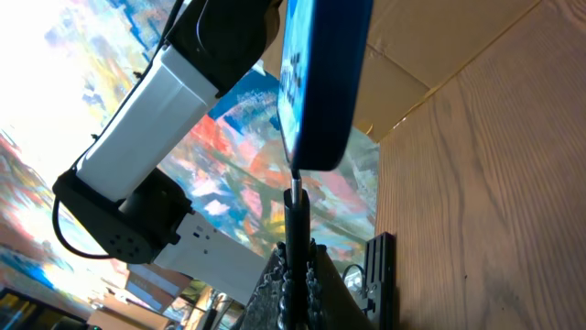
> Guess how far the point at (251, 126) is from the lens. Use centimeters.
99.6
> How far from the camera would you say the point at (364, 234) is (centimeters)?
123.4
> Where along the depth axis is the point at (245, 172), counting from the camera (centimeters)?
117.5
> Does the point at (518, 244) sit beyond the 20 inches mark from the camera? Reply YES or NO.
NO
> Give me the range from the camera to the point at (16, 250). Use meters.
2.918
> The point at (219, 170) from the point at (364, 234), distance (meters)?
0.655
